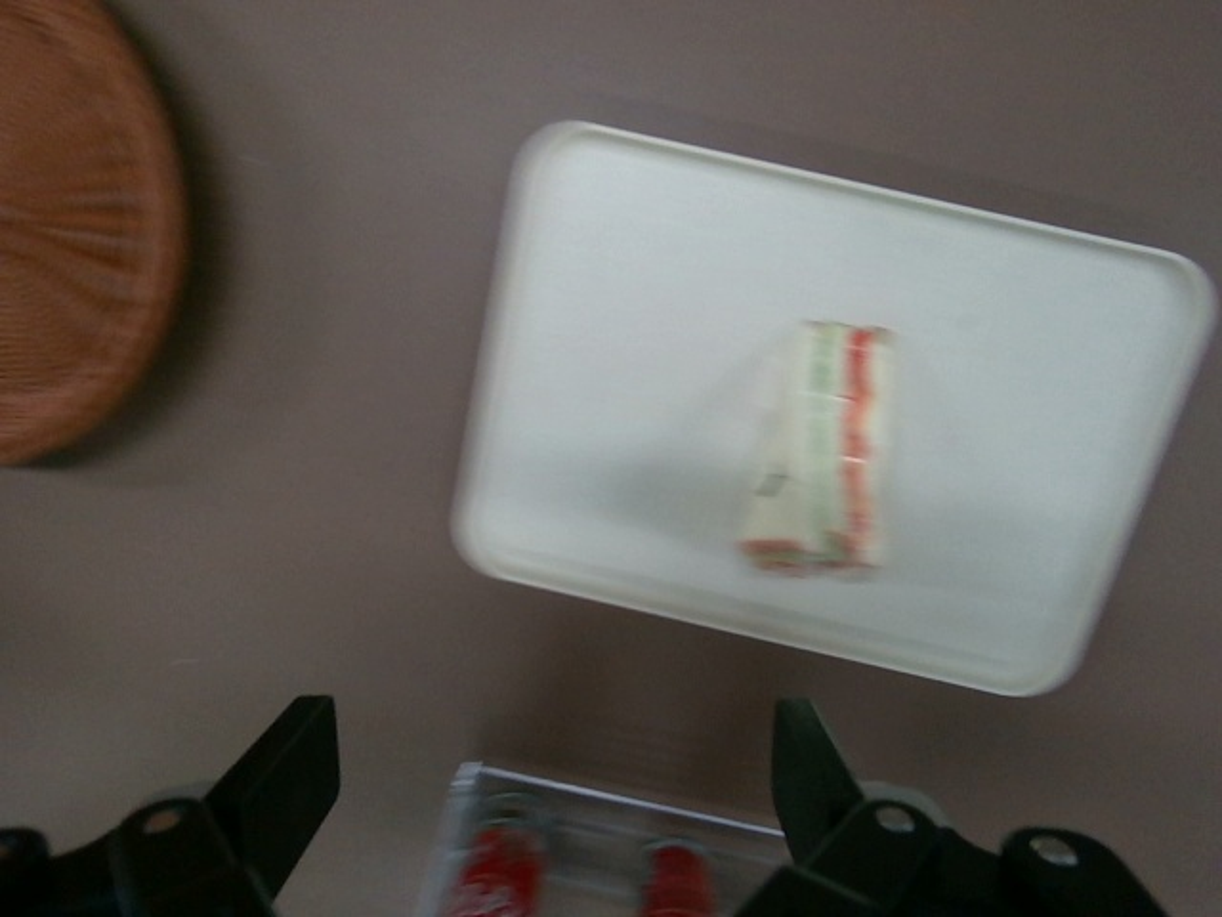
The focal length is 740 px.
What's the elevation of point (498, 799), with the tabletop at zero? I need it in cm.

1.6 centimeters

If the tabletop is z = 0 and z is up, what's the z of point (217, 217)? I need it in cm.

0.0 centimeters

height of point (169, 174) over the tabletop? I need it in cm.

4.7 centimeters

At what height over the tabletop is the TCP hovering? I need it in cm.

28.2 centimeters

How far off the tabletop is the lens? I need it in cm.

42.8 centimeters

